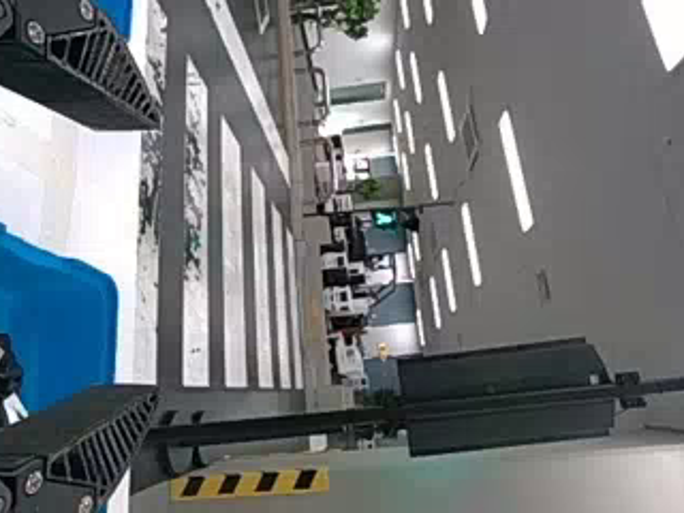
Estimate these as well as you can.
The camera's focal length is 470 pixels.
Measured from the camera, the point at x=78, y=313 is 47 centimetres away.
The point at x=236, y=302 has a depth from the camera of 374 centimetres.
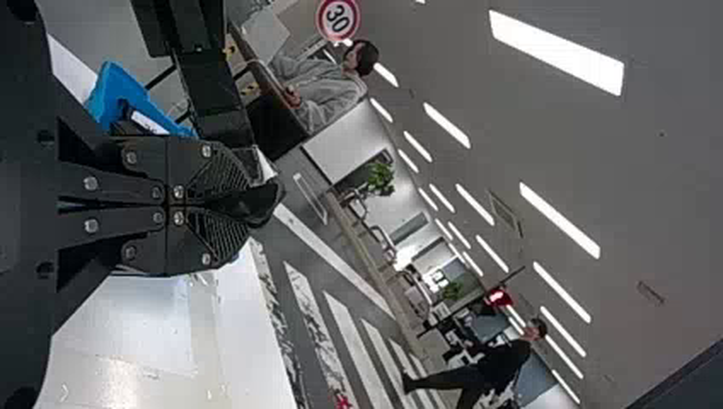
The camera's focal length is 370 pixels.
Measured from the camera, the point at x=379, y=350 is 443 centimetres away.
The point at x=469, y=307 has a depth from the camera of 692 centimetres.
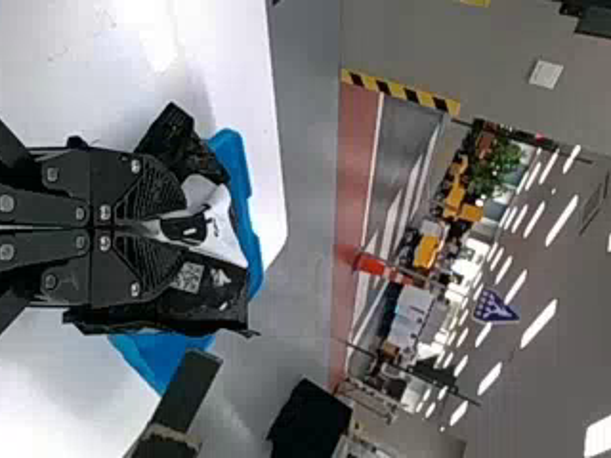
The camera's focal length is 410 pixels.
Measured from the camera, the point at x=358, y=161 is 373 centimetres away.
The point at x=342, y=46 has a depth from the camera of 250 centimetres.
